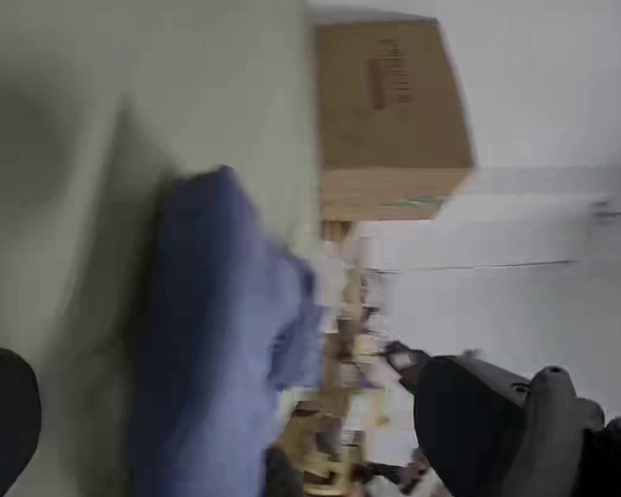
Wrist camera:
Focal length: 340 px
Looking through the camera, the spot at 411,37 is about 1.03 m away.
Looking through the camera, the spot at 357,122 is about 0.97 m away.
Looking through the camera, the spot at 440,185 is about 1.07 m away.
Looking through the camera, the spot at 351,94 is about 0.99 m away.
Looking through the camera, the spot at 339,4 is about 0.99 m away.
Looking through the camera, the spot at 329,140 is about 0.96 m away.
